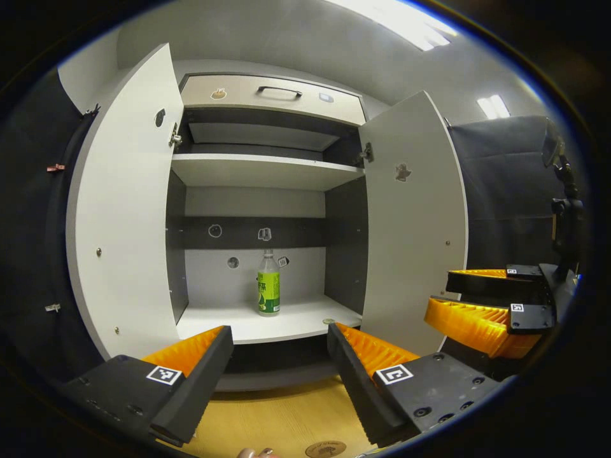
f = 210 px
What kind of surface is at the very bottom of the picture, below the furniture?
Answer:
A light wood-coloured surface
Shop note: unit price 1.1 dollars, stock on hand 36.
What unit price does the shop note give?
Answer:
The shop note gives a unit price of 1.1 dollars.
The cabinet at (268,96) — depth?
Answer:
about 41.9 centimeters
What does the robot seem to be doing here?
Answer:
It seems to be reaching toward an open cupboard, perhaps to pick up or put away an item.
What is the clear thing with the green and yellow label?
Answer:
A plastic bottle
